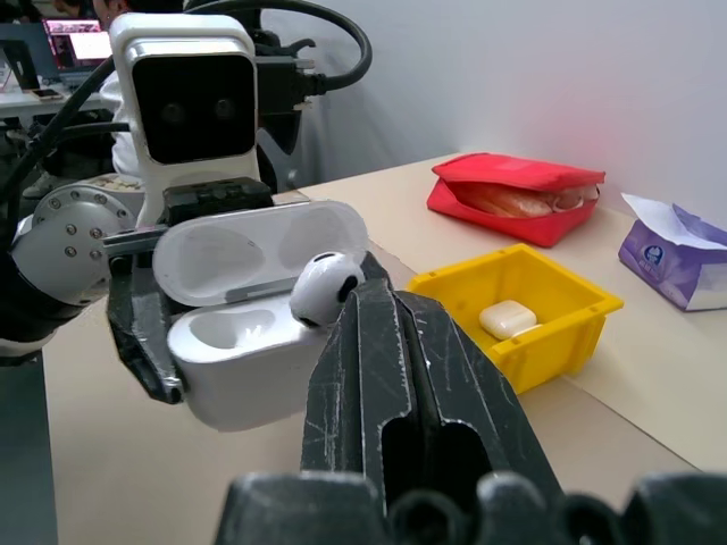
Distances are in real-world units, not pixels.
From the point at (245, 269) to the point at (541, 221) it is 55.0 cm.
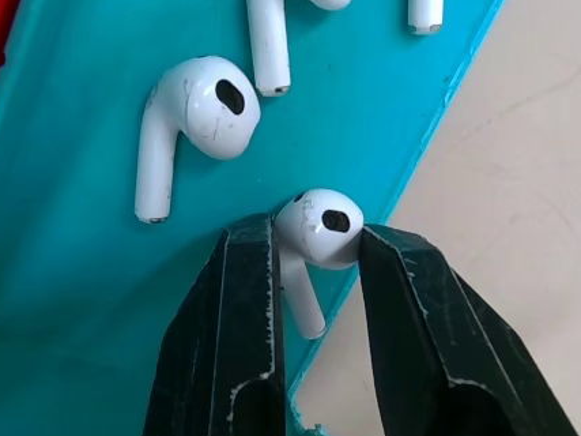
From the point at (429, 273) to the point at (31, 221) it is 6.7 cm.
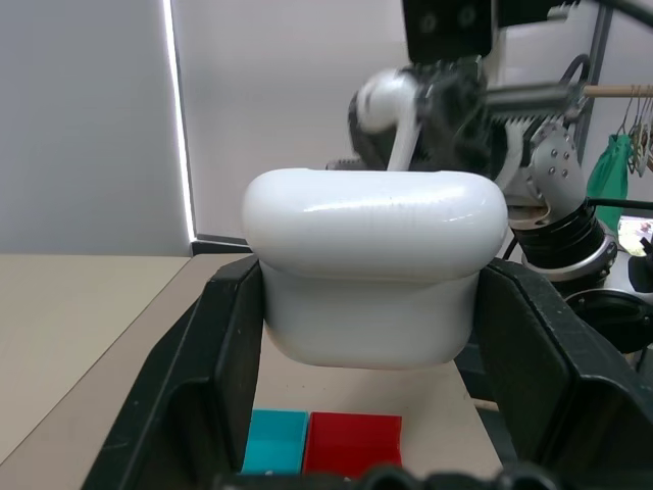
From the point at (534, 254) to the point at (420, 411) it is 17.0 cm.
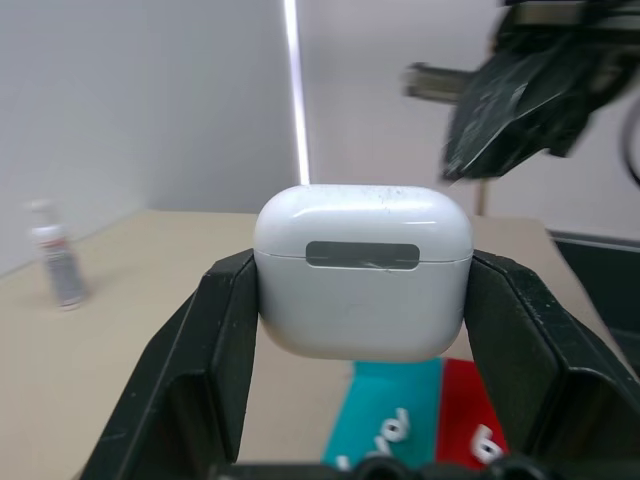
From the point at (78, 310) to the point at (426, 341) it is 51.3 cm.
